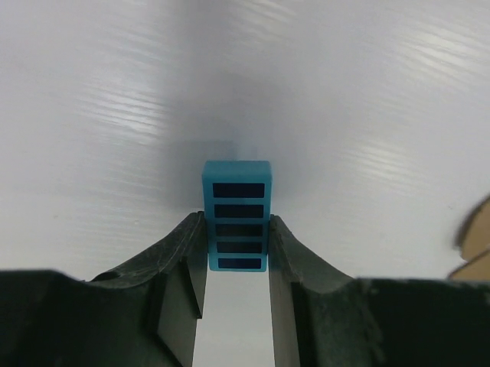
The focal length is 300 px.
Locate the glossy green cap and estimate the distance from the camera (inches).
not in frame
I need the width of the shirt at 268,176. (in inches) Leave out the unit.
not in the image
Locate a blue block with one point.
237,191
